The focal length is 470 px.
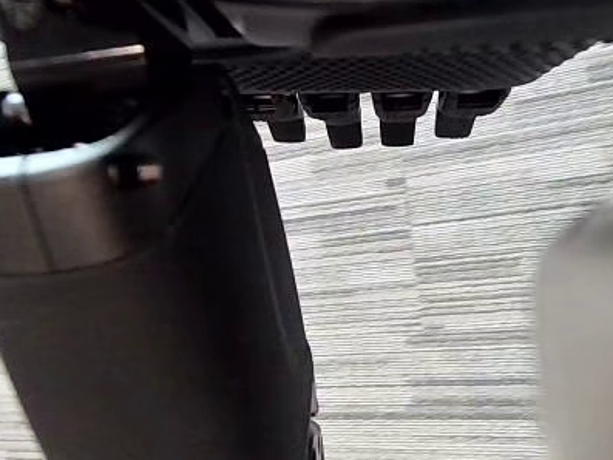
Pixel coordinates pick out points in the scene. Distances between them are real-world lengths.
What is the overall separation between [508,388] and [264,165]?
58.0cm

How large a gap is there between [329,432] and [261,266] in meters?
0.625

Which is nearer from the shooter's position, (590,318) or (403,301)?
(590,318)

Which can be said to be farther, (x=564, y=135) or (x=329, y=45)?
(x=564, y=135)

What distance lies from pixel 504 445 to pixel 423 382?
0.115 meters

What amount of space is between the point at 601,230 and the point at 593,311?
28 mm

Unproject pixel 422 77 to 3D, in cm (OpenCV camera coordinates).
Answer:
(1.9, -2.4, 7.2)

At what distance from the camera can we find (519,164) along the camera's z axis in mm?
564

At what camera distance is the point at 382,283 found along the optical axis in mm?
619

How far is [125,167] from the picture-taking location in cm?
4.7

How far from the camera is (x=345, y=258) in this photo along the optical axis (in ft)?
2.105

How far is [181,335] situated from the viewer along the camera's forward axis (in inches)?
2.09

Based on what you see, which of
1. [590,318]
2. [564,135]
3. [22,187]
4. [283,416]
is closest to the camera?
[22,187]

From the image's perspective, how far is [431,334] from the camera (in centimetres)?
59.1

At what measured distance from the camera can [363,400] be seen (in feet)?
2.024

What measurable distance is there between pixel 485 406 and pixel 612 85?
0.421 metres

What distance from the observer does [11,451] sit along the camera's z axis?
0.832 m

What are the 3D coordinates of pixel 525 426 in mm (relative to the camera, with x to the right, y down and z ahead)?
(262, 234, 545)

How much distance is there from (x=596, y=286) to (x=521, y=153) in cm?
49.3

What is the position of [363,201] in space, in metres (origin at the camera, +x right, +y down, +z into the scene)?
(0.081, -0.040, 0.639)

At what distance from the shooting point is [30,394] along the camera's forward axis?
55 millimetres

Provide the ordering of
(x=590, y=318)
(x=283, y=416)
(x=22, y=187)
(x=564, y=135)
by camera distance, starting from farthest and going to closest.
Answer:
(x=564, y=135), (x=590, y=318), (x=283, y=416), (x=22, y=187)

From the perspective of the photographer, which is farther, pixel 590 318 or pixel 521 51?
pixel 590 318
